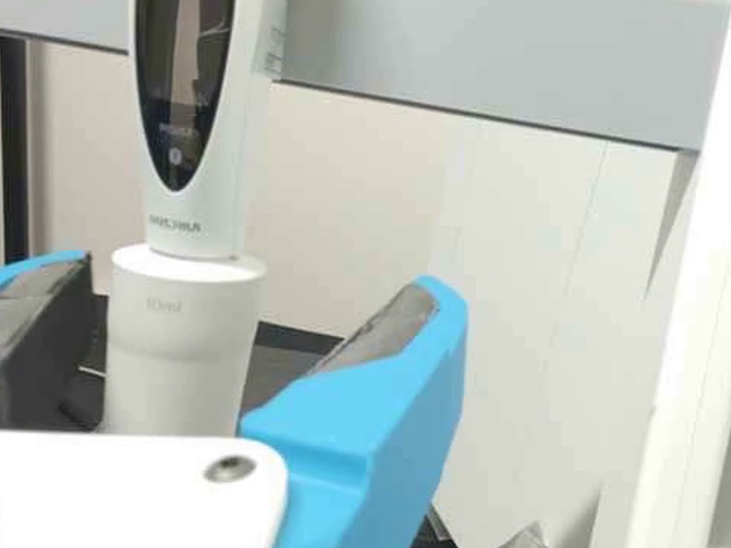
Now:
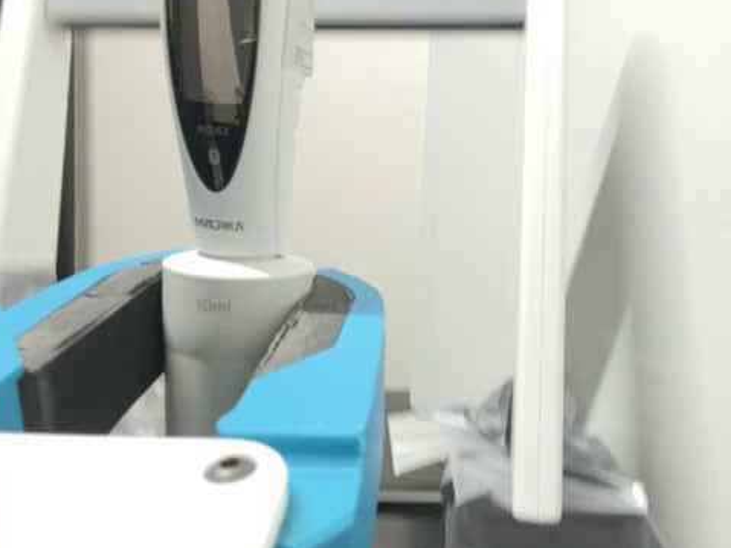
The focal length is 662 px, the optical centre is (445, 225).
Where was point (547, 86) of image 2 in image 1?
[724, 291]
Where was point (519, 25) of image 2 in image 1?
[689, 154]
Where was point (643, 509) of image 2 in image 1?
out of view
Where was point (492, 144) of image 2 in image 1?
[561, 185]
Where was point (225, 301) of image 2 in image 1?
moved
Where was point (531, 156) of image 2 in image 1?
[673, 415]
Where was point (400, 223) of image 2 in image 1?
[414, 143]
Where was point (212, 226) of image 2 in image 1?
moved
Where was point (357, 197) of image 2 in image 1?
[368, 105]
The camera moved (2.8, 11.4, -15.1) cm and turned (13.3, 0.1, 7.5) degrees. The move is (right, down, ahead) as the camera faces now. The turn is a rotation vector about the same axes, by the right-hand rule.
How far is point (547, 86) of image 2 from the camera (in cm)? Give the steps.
In image 1: (724, 291)
Lens distortion: small
Corrected for the turn = (724, 291) rotated by (-13.3, -0.1, -7.5) degrees = (752, 413)
Disparity in y = 413 - 86 = 327 px
Pixels from centre = 413 - 225 = 188 px
Depth = (focal length * move down - pixels from centre * move ahead) / disparity = (662 * 11.4 - 188 * (-15.1)) / 327 = (7546.8 - (-2838.8)) / 327 = 10385.6 / 327 = 31.8 cm
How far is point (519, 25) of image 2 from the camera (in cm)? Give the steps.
In image 1: (689, 154)
Lens distortion: small
Corrected for the turn = (689, 154) rotated by (-13.3, -0.1, -7.5) degrees = (686, 277)
Disparity in y = 277 - 25 = 252 px
Pixels from centre = 277 - 225 = 52 px
Depth = (focal length * move down - pixels from centre * move ahead) / disparity = (662 * 11.4 - 52 * (-15.1)) / 252 = (7546.8 - (-785.2)) / 252 = 8332 / 252 = 33.1 cm
